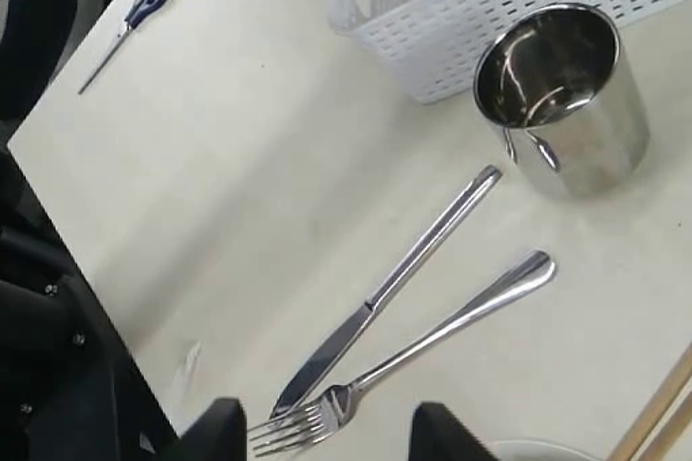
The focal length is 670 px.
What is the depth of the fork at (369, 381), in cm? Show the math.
Actual span ≈ 21.3 cm
Edges: (255, 453), (555, 267)
Span in the image = √((555 − 255)² + (453 − 267)²) = 353 px
Distance from the camera = focal length × actual span / span in the image = 670 × 21.3 / 353 = 40.4 cm
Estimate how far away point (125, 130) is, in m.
0.659
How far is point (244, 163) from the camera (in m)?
0.536
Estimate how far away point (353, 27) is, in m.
0.389
